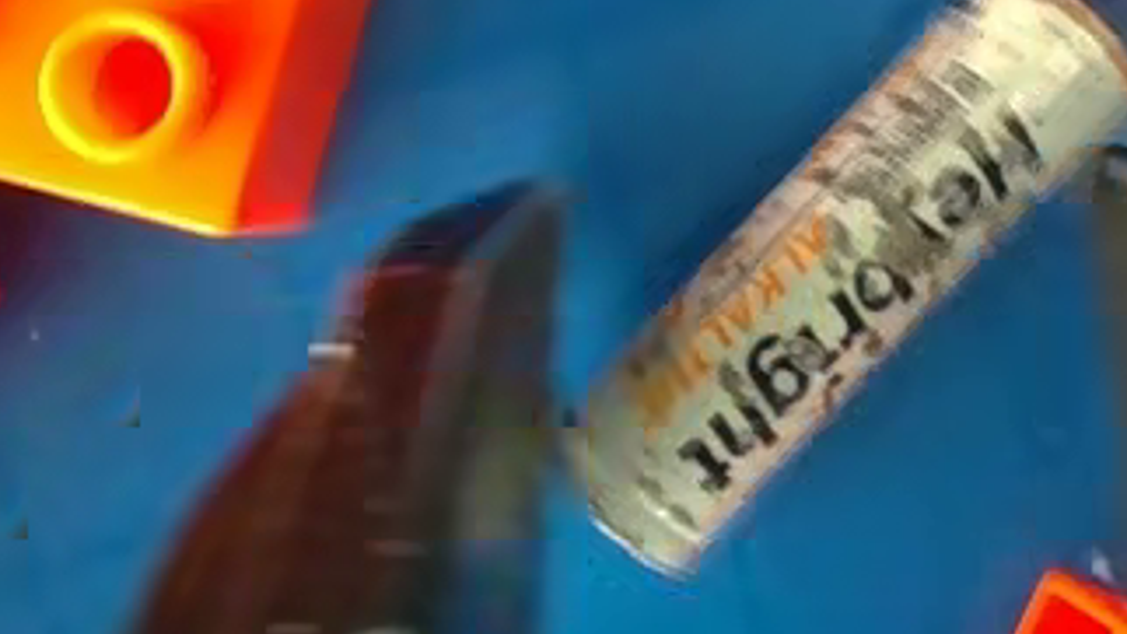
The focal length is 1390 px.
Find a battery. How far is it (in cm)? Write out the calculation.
Pixel: (1016, 85)
Endpoints: (599, 518), (1087, 11)
Apparent size = √((1087 − 599)² + (518 − 11)²) = 704 px
Physical size ≈ 4.7 cm
Distance from the camera = focal length × physical size / apparent size = 1390 × 4.7 / 704 = 9.3 cm
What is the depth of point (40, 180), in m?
0.082
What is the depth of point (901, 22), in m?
0.102
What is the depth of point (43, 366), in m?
0.100
